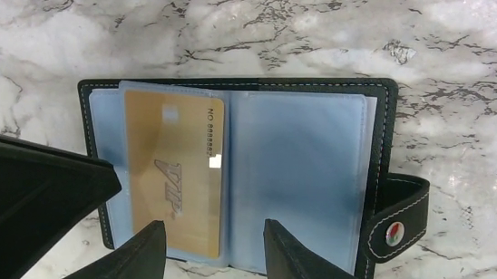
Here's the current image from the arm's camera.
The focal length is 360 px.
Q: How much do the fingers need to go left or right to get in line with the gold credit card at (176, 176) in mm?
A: Left 20 mm.
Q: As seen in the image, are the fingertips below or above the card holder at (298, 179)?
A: Below.
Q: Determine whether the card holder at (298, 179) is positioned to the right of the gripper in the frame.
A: Yep.
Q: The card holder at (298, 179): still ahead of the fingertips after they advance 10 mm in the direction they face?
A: Yep.
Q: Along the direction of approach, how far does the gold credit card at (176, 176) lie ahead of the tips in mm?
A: 39 mm.
